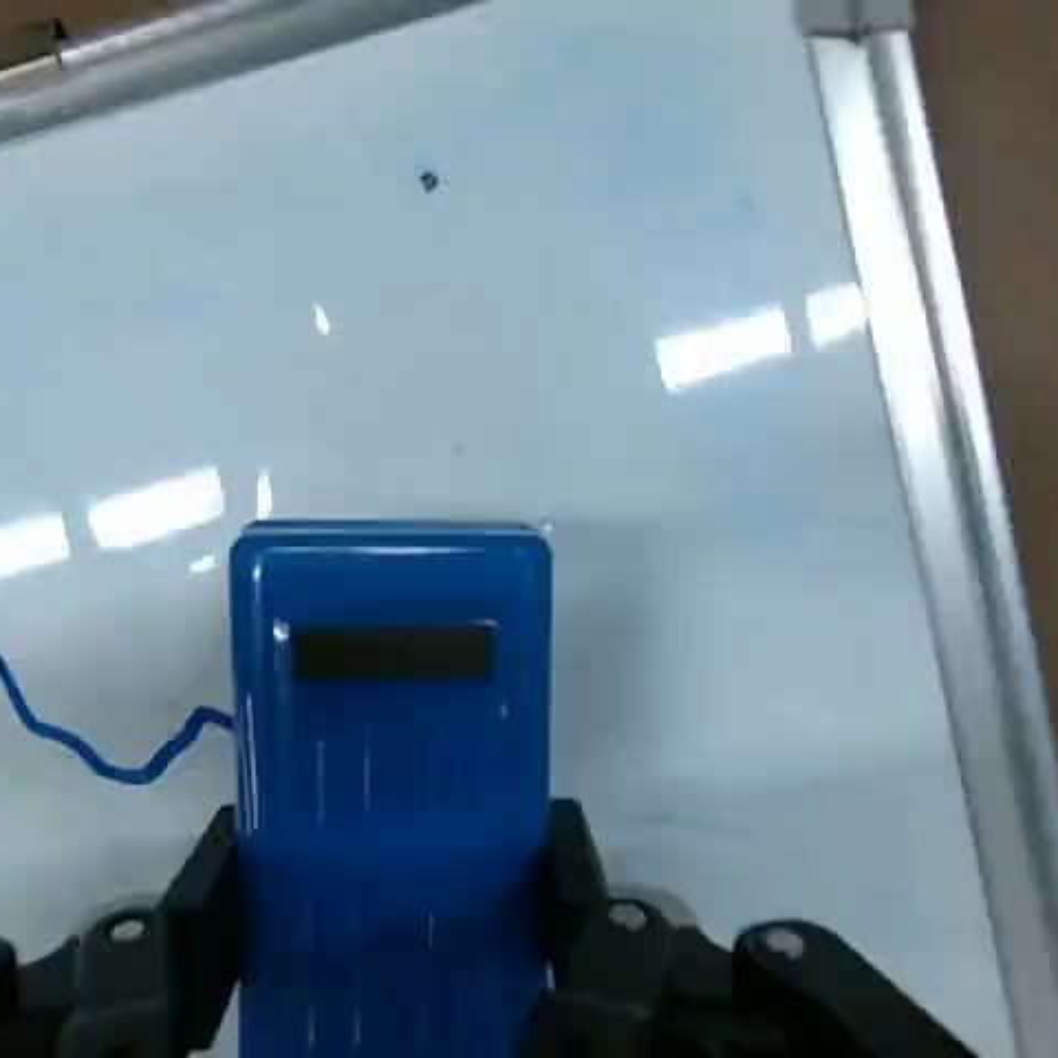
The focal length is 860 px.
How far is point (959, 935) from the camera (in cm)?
16.4
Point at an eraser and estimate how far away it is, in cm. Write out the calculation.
Location: (389, 752)
Opposite edges: (239, 789), (547, 789)
Size in the image = 547 - 239 = 308 px
Real size ≈ 4.7 cm
Depth = focal length * real size / size in the image = 860 * 4.7 / 308 = 13.1 cm
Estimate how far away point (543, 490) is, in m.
0.174
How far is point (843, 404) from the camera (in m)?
0.164
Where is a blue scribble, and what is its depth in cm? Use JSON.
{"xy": [131, 774], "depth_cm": 18.9}
